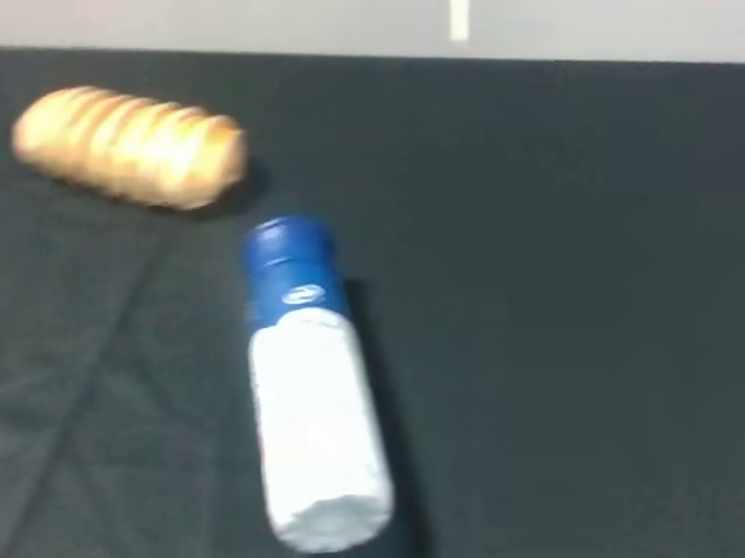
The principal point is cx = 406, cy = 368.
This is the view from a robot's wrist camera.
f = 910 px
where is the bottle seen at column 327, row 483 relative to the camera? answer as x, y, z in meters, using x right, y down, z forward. (-0.030, 0.044, 0.354)
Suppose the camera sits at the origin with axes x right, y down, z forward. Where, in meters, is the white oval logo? (-0.045, -0.035, 0.421)
